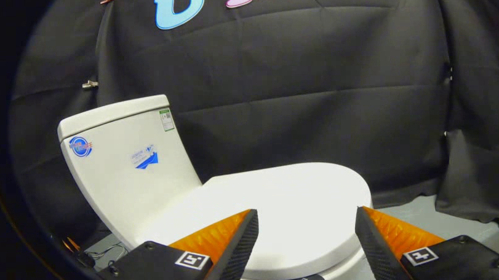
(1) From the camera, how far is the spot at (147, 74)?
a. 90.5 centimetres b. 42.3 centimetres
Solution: a
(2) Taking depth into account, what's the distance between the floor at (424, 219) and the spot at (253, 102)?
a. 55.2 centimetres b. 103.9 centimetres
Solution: b
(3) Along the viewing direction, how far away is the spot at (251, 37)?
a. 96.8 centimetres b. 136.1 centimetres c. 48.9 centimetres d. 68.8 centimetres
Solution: d
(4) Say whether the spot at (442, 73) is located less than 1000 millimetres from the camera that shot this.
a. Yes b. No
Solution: a
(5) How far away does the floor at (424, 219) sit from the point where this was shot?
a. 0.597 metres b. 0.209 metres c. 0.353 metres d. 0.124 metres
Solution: a
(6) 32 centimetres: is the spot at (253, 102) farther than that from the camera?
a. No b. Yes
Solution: b
